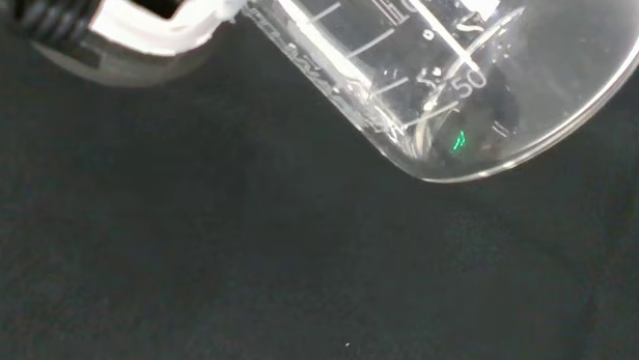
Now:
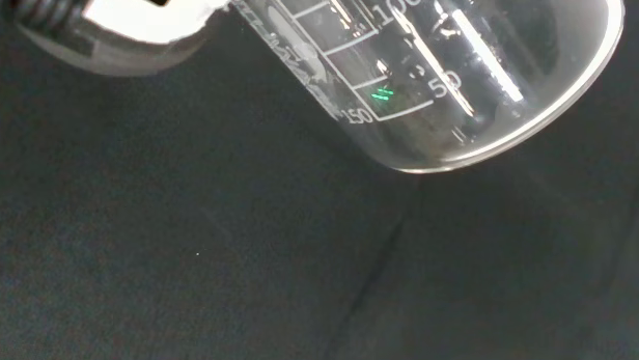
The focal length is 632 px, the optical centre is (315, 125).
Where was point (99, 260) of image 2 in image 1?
[242, 355]
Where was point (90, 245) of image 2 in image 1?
[231, 338]
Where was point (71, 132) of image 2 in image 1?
[201, 218]
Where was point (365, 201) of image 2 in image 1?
[541, 274]
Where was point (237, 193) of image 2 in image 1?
[382, 272]
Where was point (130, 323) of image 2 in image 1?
out of view
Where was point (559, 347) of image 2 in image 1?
out of view
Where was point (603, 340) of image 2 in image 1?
out of view
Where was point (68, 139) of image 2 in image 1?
[199, 225]
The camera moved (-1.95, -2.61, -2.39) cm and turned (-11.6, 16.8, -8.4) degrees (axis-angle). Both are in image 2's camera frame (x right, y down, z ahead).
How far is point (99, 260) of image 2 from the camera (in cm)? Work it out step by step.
Match in image 1: (242, 355)
Lens distortion: small
Without the rotation = (242, 355) rotated by (11.6, -16.8, 8.4) degrees = (25, 204)
Disparity in x = 25 − 99 = -74 px
Pixels from centre = 25 − 315 = -290 px
Depth = (focal length × move right − pixels from centre × move ahead) / disparity = (632 × (-1.95) − (-290) × (-2.39)) / (-74) = (-1232.4 − 693.1) / (-74) = -1925.5 / (-74) = 26.0 cm
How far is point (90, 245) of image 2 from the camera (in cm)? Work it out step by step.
Match in image 1: (231, 338)
Lens distortion: small
Without the rotation = (231, 338) rotated by (11.6, -16.8, 8.4) degrees = (14, 186)
Disparity in x = 14 − 90 = -76 px
Pixels from centre = 14 − 315 = -301 px
Depth = (focal length × move right − pixels from centre × move ahead) / disparity = (632 × (-1.95) − (-301) × (-2.39)) / (-76) = (-1232.4 − 719.39) / (-76) = -1951.79 / (-76) = 25.7 cm
